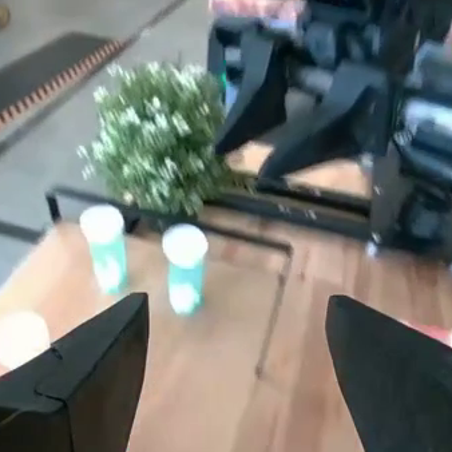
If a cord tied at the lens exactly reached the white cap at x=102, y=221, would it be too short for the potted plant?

yes

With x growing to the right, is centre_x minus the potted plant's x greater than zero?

yes

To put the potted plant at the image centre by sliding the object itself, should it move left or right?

right

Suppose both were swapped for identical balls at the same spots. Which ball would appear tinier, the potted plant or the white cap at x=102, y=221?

the potted plant

